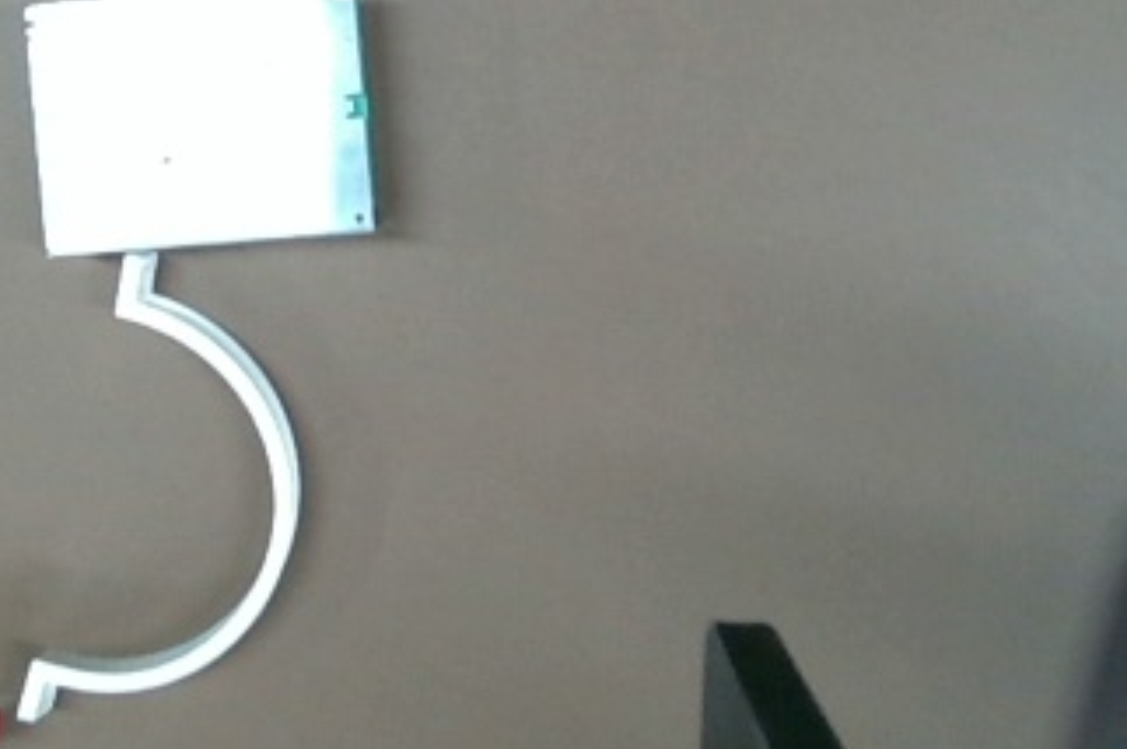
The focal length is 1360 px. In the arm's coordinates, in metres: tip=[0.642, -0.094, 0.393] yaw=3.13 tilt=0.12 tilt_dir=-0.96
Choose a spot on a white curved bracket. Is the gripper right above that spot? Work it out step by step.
White curved bracket: pixel (141, 306)
Going straight down, the gripper lands at: (432, 339)
Offset right in the image ≈ -0.115 m
Offset up in the image ≈ 0.017 m
Image right, in the arm's axes = (cos(yaw), sin(yaw)) = (cos(3.13), sin(3.13)) = (-1.000, 0.012)
Image up, in the arm's axes = (-sin(yaw), cos(yaw)) = (-0.012, -1.000)
Move = offset right * image right + offset up * image up = -0.115 * (-1.000, 0.012) + 0.017 * (-0.012, -1.000) = (0.115, -0.018) m
Target = tip + move = (0.642, -0.094) + (0.115, -0.018) = (0.757, -0.112) m
Distance to move = sqrt(0.115^2 + (-0.018)^2) = 0.116 m
Lined up (within 0.02 m)? 0.116 >= 0.02, so no
